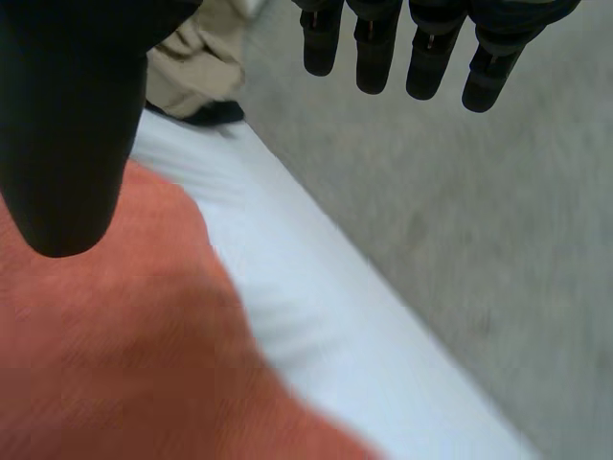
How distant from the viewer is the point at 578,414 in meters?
0.49

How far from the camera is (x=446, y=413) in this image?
425mm

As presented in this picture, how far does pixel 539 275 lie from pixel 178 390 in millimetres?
515

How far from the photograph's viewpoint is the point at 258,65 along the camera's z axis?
0.84m

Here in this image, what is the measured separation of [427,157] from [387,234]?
0.14 metres

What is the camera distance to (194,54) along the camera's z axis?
0.54m

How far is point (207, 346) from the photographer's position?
0.25 metres

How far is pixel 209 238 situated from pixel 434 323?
1.340ft

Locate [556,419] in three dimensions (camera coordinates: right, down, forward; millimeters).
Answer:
(343, 261, 508)

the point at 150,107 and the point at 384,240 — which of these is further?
the point at 384,240

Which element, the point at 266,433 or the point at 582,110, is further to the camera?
the point at 582,110

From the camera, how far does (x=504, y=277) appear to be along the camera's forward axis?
553mm

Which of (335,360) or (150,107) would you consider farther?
(150,107)

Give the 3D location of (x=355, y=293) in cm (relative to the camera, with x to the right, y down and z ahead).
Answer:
(7.1, 9.0, 51.0)

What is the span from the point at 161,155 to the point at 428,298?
1.480 feet

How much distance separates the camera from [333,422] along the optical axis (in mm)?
283

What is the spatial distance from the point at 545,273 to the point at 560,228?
6.6cm

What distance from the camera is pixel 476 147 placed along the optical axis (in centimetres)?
58.8

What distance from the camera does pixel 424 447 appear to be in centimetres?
34.1

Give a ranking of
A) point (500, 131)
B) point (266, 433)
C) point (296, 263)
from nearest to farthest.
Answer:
1. point (266, 433)
2. point (296, 263)
3. point (500, 131)

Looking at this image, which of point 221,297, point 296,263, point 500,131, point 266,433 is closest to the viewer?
point 266,433

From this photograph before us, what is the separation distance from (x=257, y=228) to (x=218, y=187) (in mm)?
74

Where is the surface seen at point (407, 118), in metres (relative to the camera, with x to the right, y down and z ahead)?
(0.180, -0.187, 0.650)
